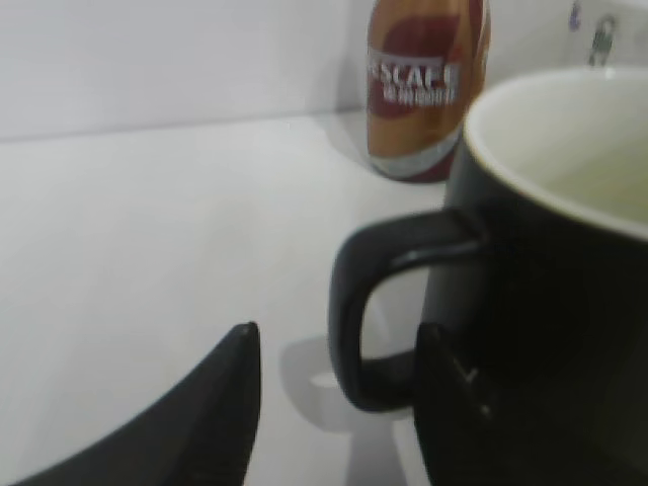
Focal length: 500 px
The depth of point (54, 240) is 22.7 cm.
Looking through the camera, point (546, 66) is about 34.1 cm away.
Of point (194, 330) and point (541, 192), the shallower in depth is point (541, 192).
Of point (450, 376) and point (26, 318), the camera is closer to point (450, 376).
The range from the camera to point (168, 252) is 21.5 cm.
